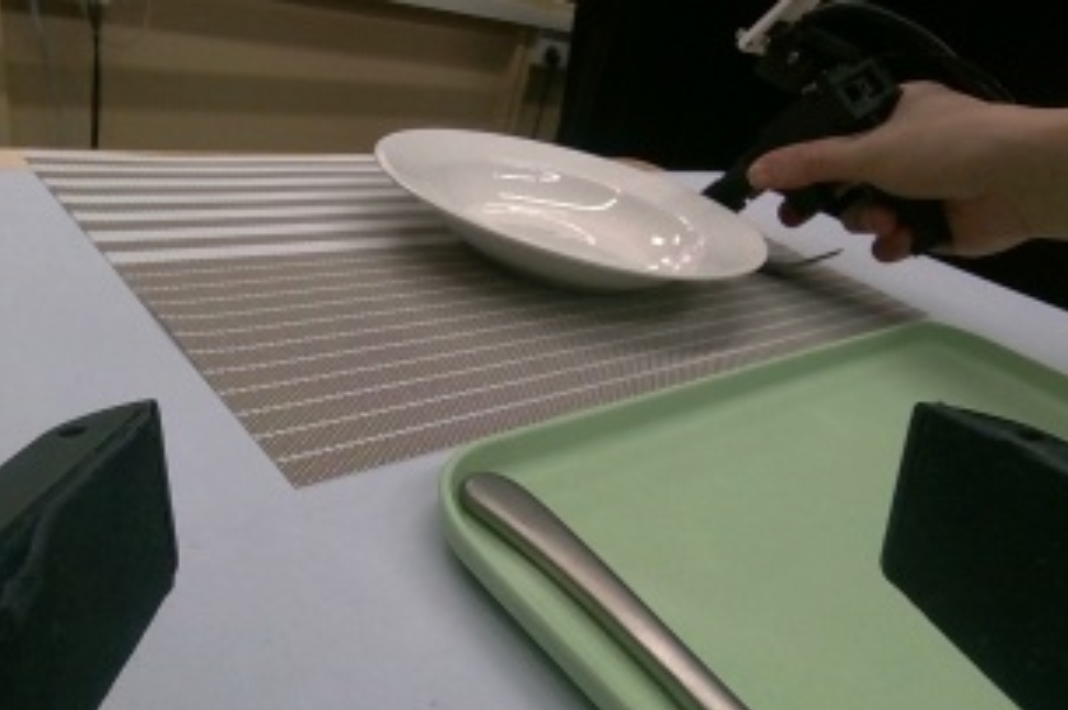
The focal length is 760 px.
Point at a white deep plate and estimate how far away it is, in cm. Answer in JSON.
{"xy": [586, 218], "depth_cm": 46.8}
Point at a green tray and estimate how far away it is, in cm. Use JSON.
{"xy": [719, 480], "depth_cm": 25.8}
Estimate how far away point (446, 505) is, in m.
0.20
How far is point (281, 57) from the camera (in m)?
1.60
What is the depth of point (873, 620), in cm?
21.3
